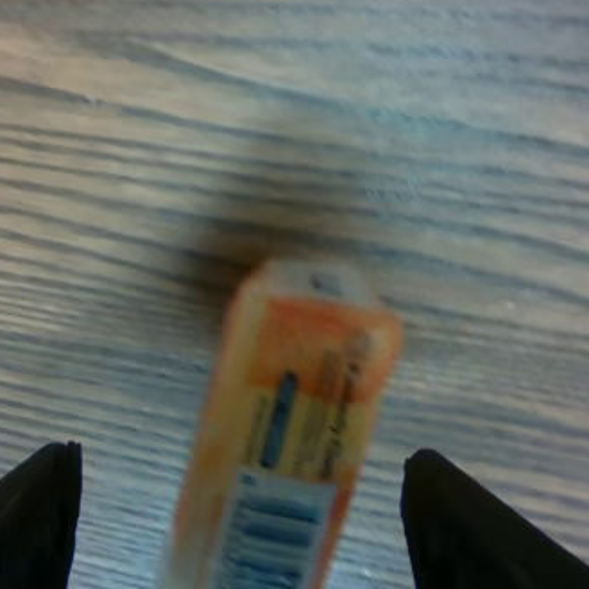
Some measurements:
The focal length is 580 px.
In its own frame, the gripper should go toward the orange packet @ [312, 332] by 10 millimetres to the right and 27 millimetres up.
